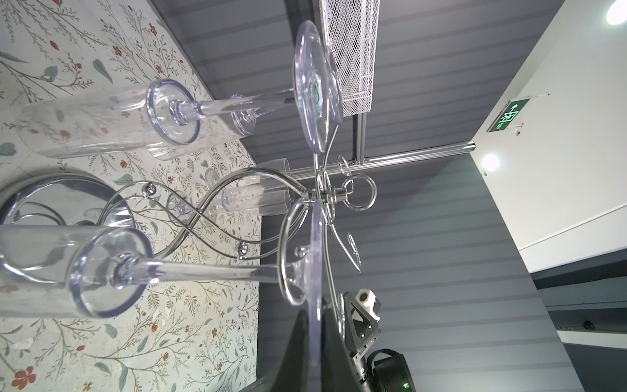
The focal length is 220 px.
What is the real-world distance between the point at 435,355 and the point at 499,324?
224 millimetres

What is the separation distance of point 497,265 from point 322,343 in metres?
0.95

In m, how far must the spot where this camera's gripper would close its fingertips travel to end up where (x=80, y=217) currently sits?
0.34

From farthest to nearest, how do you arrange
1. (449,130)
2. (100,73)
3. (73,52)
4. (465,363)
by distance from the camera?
(449,130) > (465,363) > (100,73) > (73,52)

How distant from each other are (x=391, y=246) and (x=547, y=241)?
202.7 centimetres

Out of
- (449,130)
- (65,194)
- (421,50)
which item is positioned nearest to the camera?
(65,194)

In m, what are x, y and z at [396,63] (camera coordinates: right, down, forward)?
(0.242, -0.361, 0.638)

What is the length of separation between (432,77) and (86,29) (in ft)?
2.63

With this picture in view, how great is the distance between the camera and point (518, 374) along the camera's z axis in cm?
63.7

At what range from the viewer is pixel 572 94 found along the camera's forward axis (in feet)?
5.11

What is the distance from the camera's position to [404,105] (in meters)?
0.77

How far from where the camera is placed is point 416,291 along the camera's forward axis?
76.9 centimetres

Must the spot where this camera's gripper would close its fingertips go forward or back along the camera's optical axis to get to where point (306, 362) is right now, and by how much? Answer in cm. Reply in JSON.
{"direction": "back", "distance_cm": 2.4}

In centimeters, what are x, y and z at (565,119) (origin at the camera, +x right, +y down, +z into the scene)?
(186.1, -53.1, 161.9)

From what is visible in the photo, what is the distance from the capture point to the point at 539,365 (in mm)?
636

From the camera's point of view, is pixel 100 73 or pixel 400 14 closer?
pixel 100 73

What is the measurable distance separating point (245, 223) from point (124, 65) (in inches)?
19.51

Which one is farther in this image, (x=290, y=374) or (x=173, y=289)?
(x=173, y=289)

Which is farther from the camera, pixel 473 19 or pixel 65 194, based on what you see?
pixel 473 19

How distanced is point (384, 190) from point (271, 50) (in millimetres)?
655

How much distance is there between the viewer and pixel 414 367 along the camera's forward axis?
681 mm

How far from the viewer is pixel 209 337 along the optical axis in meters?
0.50

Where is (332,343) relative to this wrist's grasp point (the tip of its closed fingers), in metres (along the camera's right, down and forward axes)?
(0.007, -0.006, -0.023)

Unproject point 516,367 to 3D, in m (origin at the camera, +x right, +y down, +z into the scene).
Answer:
(0.597, 0.471, 0.642)

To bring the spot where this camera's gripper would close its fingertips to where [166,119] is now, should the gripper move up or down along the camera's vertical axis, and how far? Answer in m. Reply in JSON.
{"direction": "up", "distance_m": 0.106}

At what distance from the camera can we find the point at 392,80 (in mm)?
686

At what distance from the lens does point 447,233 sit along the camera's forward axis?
0.83 metres
